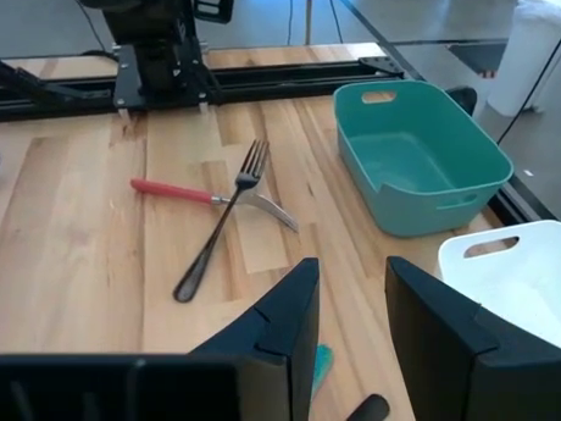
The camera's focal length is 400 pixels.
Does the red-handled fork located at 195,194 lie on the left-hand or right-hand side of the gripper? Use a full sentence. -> Relative to the end effector, the red-handled fork located at 195,194 falls on the left.
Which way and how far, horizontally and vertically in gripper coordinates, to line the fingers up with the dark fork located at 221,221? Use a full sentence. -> The sideways and vertical offset from the gripper's axis to the dark fork located at 221,221 is 11.1 centimetres to the left and 10.5 centimetres down.
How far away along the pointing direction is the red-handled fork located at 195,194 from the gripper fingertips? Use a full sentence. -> Ignoring sideways offset, the red-handled fork located at 195,194 is ahead of the fingertips along the tool axis by 30.9 centimetres.
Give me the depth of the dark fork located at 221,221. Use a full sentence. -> In this image, the depth of the dark fork located at 221,221 is roughly 40.8 centimetres.
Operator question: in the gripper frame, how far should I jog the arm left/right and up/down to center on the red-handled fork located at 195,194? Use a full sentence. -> To center the red-handled fork located at 195,194 on the tool axis, the gripper moves 14.5 centimetres to the left and 8.7 centimetres down.
